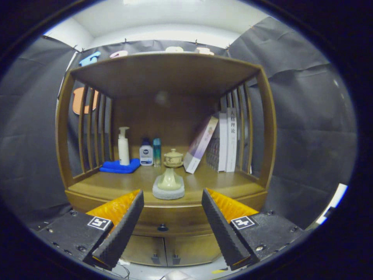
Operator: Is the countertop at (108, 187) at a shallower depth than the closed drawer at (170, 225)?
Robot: no
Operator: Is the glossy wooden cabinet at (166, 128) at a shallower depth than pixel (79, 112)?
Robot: yes
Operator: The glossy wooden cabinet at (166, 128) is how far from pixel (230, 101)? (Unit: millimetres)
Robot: Around 312 mm.
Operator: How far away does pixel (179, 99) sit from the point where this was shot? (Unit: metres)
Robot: The camera is 0.562 m from pixel (179, 99).
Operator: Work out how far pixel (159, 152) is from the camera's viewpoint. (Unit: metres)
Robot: 0.541 m.
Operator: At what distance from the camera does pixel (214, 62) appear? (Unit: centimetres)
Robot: Around 25.7 cm.
